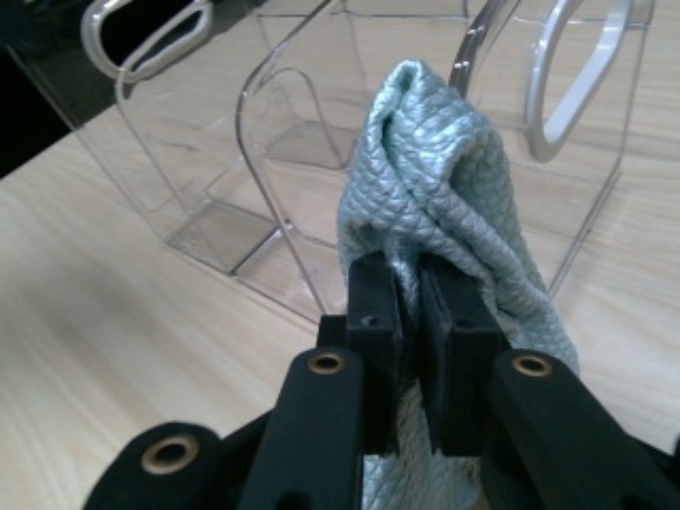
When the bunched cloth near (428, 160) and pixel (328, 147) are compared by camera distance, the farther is pixel (328, 147).
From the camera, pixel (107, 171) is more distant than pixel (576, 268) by 21 centimetres.
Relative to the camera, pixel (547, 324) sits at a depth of 10 centimetres.
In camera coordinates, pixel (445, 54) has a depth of 38 centimetres.
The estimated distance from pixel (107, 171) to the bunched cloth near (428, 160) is 40 centimetres.
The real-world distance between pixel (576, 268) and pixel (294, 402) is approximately 19 centimetres.
